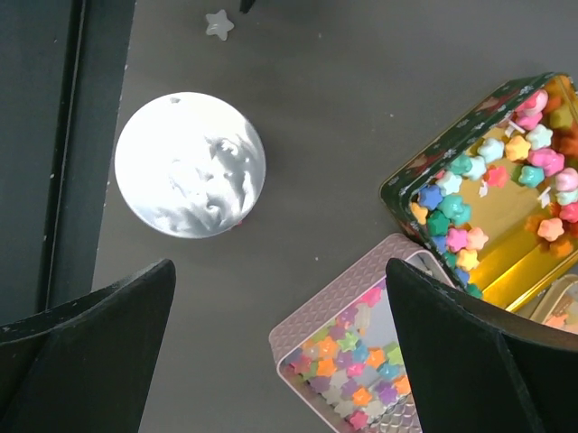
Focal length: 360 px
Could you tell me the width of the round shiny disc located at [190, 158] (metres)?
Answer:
To fit around the round shiny disc located at [190, 158], the fingers should spread 0.082 m.
